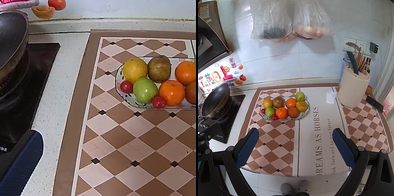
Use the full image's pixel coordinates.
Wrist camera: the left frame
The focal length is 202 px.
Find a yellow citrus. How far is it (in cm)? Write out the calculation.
Position in the image: (134, 70)
Edge pixels: (123, 76), (145, 63)
Size in the image = sqrt((145 - 123)**2 + (76 - 63)**2) = 26 px
Actual size ~ 6.1 cm
Distance from the camera = focal length * actual size / size in the image = 202 * 6.1 / 26 = 47.4 cm
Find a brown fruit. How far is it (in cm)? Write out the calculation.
Position in the image: (159, 68)
Edge pixels: (159, 55), (159, 82)
Size in the image = 82 - 55 = 27 px
Actual size ~ 6.3 cm
Distance from the camera = focal length * actual size / size in the image = 202 * 6.3 / 27 = 47.1 cm
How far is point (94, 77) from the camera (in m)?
0.537
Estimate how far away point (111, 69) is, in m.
0.552
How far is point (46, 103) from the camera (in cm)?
48.8
